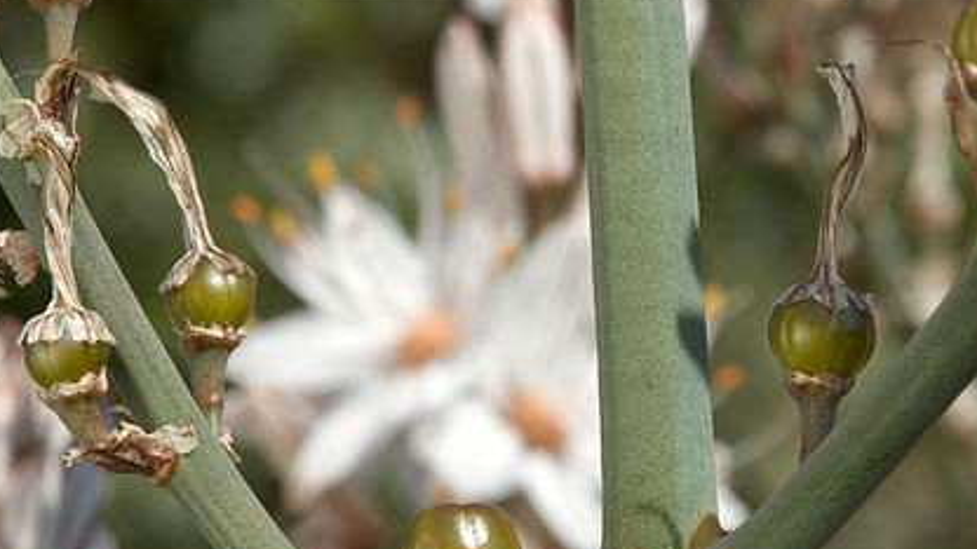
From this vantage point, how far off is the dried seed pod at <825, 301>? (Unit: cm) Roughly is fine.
20
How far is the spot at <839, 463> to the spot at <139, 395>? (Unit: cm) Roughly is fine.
4
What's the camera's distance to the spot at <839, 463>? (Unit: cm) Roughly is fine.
20
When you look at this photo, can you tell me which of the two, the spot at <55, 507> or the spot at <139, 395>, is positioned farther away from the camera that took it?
spot at <55, 507>
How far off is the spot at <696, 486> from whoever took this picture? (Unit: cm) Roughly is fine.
21
